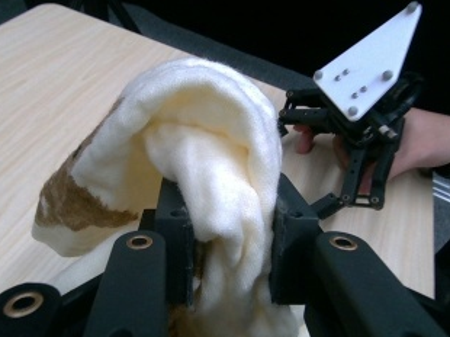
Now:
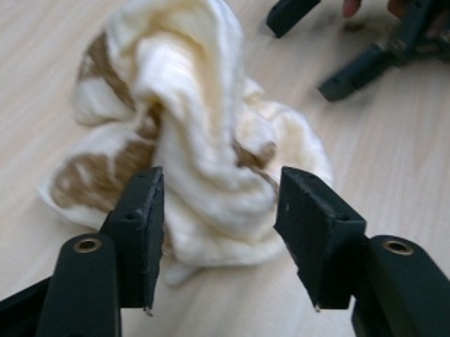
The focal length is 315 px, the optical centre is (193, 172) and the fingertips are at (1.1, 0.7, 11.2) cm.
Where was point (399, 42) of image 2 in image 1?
[345, 195]
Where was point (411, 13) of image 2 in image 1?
[351, 167]
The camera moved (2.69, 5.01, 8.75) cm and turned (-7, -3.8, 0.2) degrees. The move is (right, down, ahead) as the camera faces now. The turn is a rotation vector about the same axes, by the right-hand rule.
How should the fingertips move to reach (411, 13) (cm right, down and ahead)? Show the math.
In image 1: (351, 167)
Lens distortion: small
Corrected for the turn = (351, 167) rotated by (7, 3.8, -0.2) degrees = (380, 127)
Disparity in y = 127 - 13 = 114 px
Pixels from centre = 127 - 172 = -45 px
Depth = (focal length · move down - pixels from centre · move ahead) / disparity = (315 · 5.01 - (-45) · 8.75) / 114 = (1578.15 - (-393.75)) / 114 = 1971.9 / 114 = 17.3 cm
Right of the camera = (x - centre x) · depth / focal length = (411 - 193) · 17.3 / 315 = 12.0 cm
Down from the camera = (y - centre y) · depth / focal length = (13 - 172) · 17.3 / 315 = -8.7 cm
Offset = (right, down, depth) - fingertips = (12.0, -8.7, 17.3) - (1.1, 0.7, 11.2) = (10.9, -9.4, 6.1) cm
Is that point where the fingertips would close? no
